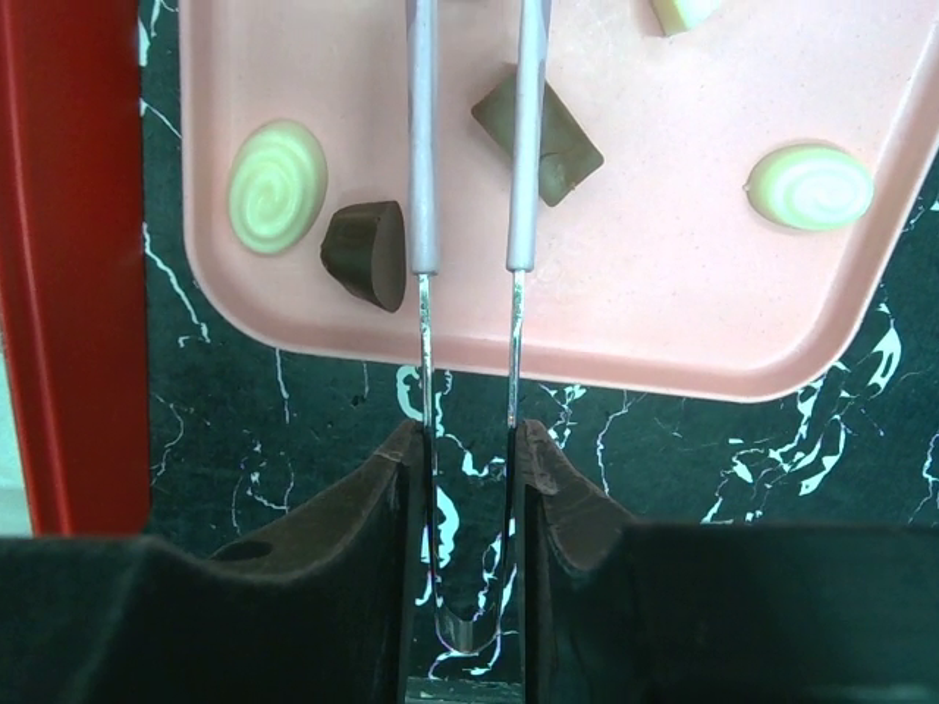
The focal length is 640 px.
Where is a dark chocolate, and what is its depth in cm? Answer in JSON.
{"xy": [366, 238], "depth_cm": 17.4}
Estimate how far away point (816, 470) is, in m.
0.265
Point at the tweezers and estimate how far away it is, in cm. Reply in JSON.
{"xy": [468, 634], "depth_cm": 28.5}
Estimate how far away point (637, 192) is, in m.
0.203
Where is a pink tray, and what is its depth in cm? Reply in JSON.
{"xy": [694, 304], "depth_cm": 22.2}
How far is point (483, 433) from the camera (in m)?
0.239
